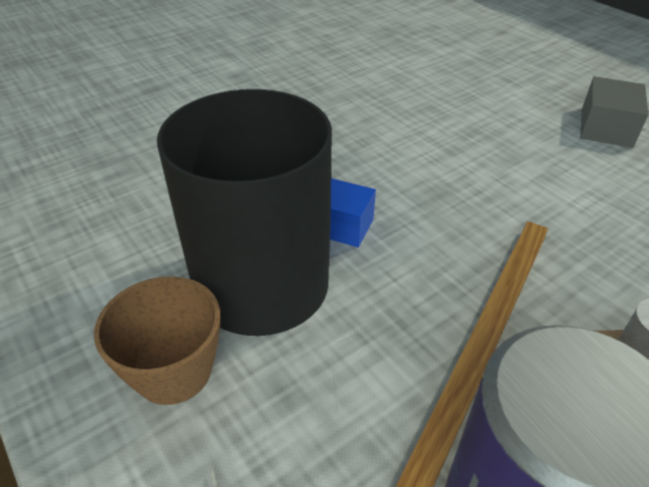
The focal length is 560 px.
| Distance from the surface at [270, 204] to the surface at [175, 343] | 11.6 cm |
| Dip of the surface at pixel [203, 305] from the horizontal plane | 79 deg |
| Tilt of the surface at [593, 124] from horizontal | 90 deg |
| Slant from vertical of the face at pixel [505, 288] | 90 deg |
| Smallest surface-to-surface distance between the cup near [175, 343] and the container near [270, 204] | 0.6 cm |
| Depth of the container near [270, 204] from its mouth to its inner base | 11.6 cm |
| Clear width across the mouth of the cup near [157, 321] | 6.0 cm |
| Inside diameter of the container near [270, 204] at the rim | 8.8 cm |
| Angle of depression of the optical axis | 43 deg |
